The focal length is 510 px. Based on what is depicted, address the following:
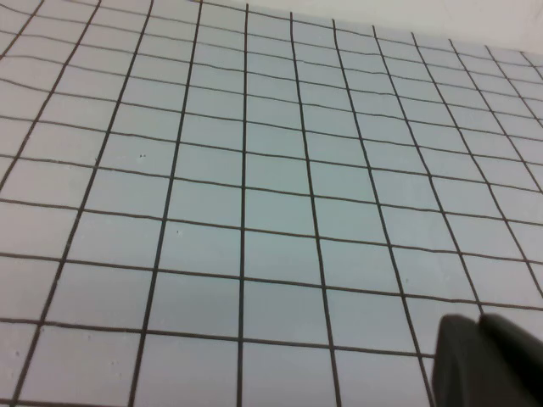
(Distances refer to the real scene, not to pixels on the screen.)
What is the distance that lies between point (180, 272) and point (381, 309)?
13.0 cm

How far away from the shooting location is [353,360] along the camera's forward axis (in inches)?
11.61

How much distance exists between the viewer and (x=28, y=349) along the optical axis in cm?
26.2

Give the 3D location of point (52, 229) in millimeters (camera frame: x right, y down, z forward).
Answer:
(-131, 12, 318)

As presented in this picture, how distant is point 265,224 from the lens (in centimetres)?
35.6

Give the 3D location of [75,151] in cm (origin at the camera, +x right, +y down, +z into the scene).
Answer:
(-13.6, -4.2, 36.9)

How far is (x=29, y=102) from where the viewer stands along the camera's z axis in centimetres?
39.1

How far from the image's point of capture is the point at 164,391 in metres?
0.264

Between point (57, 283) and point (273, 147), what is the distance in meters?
0.204

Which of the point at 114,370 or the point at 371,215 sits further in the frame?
the point at 371,215

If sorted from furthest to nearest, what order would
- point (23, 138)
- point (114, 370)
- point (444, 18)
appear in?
point (444, 18) > point (23, 138) > point (114, 370)

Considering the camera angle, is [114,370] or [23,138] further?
[23,138]

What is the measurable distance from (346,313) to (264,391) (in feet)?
0.256

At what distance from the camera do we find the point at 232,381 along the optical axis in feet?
0.894

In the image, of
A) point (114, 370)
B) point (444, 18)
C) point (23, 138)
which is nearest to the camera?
point (114, 370)

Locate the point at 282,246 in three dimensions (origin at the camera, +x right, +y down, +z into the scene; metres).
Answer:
(0.012, 0.025, 0.345)

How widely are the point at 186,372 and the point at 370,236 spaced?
170mm

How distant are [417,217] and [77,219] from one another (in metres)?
0.252

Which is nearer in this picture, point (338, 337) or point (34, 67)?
point (338, 337)

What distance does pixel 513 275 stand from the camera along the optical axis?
0.385m

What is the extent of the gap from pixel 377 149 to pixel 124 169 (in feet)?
0.726

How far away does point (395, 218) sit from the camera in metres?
0.396

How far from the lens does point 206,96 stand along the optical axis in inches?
17.68
